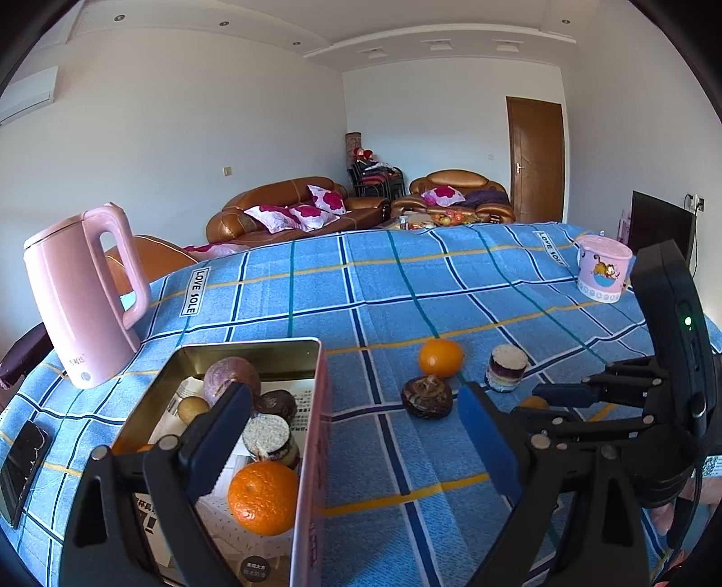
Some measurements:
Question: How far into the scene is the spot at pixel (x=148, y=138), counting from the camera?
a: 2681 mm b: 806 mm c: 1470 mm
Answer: c

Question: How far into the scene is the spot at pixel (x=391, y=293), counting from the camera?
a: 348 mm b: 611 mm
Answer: a

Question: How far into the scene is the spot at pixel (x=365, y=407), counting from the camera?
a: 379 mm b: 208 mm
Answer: b

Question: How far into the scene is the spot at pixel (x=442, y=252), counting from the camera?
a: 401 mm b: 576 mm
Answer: a

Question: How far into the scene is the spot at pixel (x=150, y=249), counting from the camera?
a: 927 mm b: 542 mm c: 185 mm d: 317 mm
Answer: a

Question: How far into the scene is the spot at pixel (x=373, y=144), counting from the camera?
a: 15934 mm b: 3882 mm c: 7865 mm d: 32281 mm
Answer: b

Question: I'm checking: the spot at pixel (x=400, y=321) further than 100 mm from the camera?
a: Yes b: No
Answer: a

